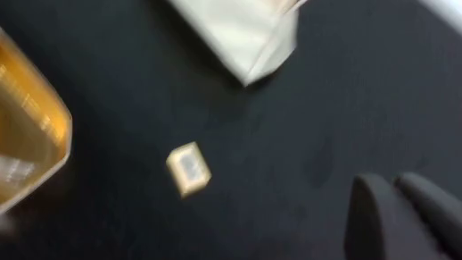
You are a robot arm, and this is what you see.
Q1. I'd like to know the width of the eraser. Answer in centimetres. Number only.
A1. 3.1

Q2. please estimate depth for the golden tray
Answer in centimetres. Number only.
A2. 43.1

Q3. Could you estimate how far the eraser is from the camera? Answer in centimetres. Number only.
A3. 45.5

